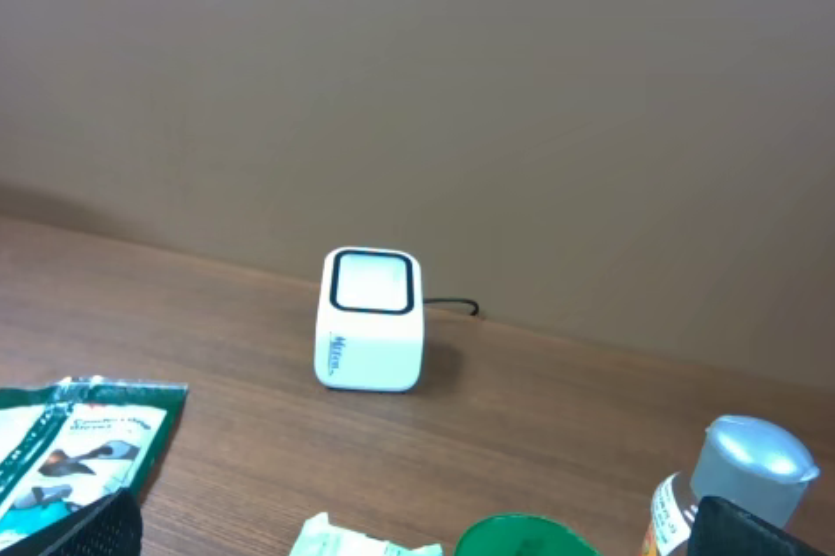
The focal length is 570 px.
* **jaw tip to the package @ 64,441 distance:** 0.346 m
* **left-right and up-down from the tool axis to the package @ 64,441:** left: 0.224 m / down: 0.150 m
